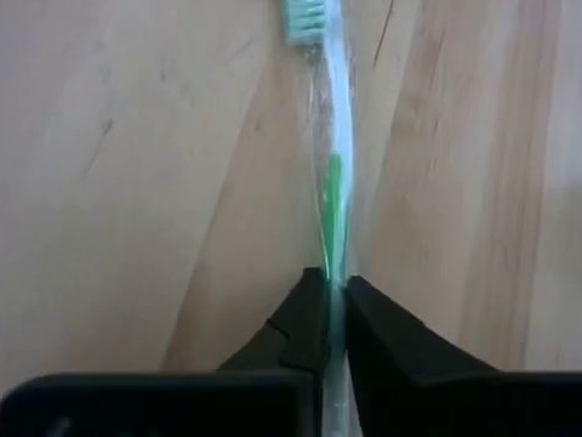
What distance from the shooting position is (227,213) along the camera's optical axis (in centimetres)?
9.7

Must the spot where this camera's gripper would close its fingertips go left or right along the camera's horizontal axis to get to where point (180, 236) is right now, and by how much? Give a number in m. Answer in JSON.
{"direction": "left", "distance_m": 0.038}

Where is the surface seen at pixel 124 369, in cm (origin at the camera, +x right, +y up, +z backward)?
(-3.7, -3.3, -8.6)

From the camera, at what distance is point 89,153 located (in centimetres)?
8.7

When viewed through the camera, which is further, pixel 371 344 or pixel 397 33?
pixel 397 33

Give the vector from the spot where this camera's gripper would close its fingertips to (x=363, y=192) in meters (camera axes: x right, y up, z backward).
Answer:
(0.008, 0.027, -0.001)

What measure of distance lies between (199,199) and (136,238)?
1.7 cm

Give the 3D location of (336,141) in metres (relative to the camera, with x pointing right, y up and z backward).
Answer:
(0.012, 0.021, -0.108)

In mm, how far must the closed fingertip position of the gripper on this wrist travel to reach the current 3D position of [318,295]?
19

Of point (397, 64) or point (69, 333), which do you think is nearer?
point (69, 333)

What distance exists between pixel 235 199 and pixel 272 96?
0.096ft

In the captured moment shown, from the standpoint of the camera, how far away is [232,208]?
0.098 metres

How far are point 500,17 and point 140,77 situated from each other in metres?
0.129

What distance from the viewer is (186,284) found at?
9.1cm

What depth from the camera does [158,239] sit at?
0.091 meters

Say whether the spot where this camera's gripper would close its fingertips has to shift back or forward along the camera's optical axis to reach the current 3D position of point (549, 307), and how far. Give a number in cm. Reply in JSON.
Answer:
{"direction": "forward", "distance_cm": 3.2}

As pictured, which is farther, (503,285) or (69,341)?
(503,285)

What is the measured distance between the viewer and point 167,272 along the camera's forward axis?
0.090m

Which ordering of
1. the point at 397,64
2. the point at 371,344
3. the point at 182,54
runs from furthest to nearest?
the point at 397,64 > the point at 182,54 > the point at 371,344

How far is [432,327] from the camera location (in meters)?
0.119

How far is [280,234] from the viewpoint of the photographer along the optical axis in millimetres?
100

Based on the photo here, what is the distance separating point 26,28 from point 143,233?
1.97 inches

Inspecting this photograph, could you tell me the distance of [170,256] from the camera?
90mm

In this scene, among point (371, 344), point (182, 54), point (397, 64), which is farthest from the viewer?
point (397, 64)

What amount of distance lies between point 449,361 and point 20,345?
8.2 centimetres

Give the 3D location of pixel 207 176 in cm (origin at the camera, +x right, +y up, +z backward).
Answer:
(-2.0, 1.0, -9.7)

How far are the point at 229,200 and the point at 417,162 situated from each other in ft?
0.201
